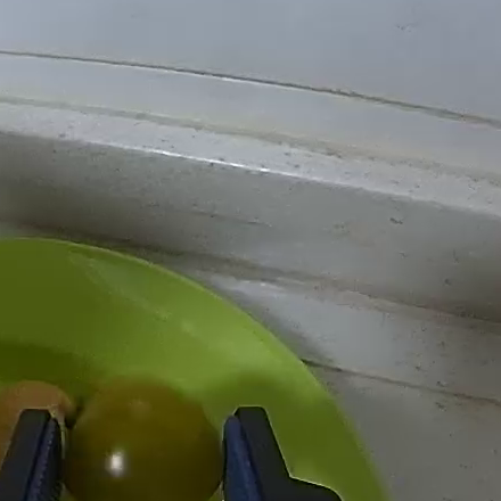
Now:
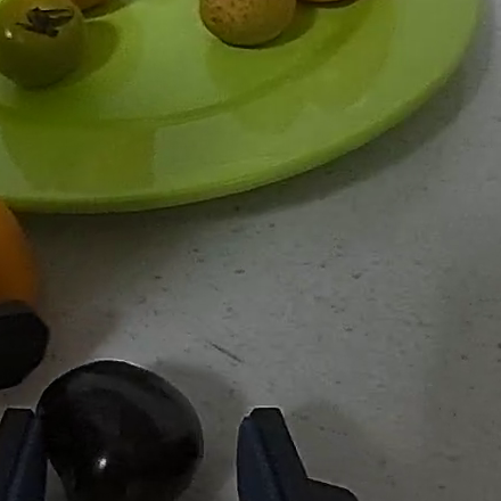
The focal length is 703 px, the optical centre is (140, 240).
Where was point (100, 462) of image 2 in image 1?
moved
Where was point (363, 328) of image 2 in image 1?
out of view
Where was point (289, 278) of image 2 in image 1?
out of view
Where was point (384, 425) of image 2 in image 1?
out of view
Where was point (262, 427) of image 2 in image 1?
on the gripper
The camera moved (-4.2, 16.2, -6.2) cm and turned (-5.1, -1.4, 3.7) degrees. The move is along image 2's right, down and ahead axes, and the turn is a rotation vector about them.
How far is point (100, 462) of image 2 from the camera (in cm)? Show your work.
Match in image 1: it moved, so can't triangulate
Estimated depth ≈ 10.9 cm
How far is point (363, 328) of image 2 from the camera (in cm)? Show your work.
Match in image 1: out of view, so can't triangulate
Estimated depth ≈ 14.3 cm
